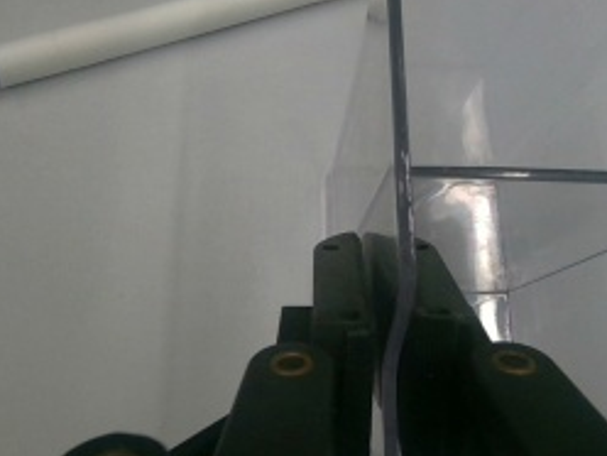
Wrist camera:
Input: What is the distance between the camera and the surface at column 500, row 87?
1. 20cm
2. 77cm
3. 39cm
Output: 1. 20cm
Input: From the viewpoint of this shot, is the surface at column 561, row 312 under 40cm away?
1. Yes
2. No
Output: 1. Yes
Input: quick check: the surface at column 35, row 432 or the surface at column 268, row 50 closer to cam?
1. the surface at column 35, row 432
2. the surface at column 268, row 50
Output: 1. the surface at column 35, row 432
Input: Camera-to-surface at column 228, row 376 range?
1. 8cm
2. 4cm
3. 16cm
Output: 3. 16cm
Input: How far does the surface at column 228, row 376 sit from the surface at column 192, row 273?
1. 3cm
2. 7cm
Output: 1. 3cm
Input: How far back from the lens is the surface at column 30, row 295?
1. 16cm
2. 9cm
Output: 1. 16cm
